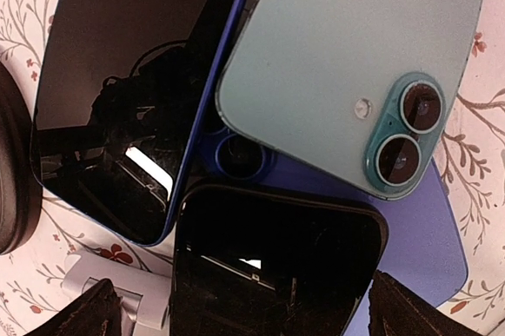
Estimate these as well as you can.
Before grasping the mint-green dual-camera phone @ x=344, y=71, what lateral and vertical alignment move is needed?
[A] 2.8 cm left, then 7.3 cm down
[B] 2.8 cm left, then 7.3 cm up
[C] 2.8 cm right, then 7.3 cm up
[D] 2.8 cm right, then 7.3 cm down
C
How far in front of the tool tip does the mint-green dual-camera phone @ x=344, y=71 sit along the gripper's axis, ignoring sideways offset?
1.7 cm
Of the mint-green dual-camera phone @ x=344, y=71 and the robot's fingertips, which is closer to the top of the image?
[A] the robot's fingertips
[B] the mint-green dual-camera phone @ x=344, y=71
B
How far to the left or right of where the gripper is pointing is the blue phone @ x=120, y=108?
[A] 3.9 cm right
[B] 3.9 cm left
B
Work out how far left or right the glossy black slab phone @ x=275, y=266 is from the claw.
1.0 cm right
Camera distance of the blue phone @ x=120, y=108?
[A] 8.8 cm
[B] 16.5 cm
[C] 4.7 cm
A
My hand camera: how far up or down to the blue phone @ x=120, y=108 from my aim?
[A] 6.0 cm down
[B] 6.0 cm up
B
